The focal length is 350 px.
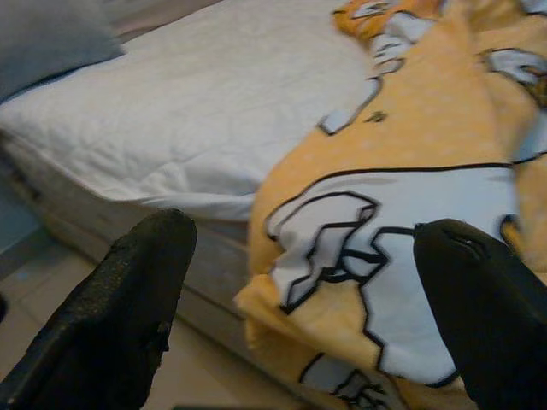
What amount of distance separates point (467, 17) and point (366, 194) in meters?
0.332

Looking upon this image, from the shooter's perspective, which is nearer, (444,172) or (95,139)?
(444,172)

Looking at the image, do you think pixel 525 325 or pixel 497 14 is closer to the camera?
pixel 525 325

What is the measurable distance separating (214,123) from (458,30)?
1.198 ft

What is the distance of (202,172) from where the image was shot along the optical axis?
495 millimetres

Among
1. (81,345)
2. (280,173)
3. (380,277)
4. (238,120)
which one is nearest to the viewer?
(81,345)

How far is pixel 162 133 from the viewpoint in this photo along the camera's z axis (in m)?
0.600

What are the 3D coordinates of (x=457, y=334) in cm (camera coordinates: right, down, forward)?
(4.2, 2.9, 8.1)

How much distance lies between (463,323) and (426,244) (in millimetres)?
23

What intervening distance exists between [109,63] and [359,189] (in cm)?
98.2

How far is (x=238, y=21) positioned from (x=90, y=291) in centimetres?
118.4

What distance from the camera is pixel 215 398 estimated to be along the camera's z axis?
32.67 inches

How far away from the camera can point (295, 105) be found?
1.817ft

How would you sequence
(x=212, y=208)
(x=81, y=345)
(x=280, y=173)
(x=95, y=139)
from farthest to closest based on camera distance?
(x=95, y=139), (x=212, y=208), (x=280, y=173), (x=81, y=345)

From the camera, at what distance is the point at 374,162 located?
0.324 metres

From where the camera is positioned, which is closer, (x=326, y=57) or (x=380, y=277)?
(x=380, y=277)

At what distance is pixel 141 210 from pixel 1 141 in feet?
2.280

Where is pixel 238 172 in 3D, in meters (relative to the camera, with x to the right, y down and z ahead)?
(-0.050, -0.046, 0.458)

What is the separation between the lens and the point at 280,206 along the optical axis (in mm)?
355

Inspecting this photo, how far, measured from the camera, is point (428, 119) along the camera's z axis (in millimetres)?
339

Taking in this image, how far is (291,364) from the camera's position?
0.388 meters

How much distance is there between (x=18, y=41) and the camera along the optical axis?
0.896 m

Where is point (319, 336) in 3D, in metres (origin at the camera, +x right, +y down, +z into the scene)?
(0.032, 0.098, 0.267)
